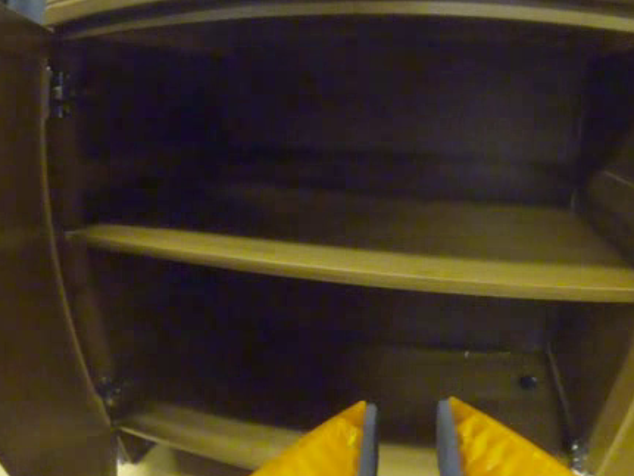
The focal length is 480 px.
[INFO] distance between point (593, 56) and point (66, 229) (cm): 64.7
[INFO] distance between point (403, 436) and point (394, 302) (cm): 26.6
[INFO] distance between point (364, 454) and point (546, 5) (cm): 29.6
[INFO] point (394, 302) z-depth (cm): 73.3
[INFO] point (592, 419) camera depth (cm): 38.5
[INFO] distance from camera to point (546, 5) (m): 0.240
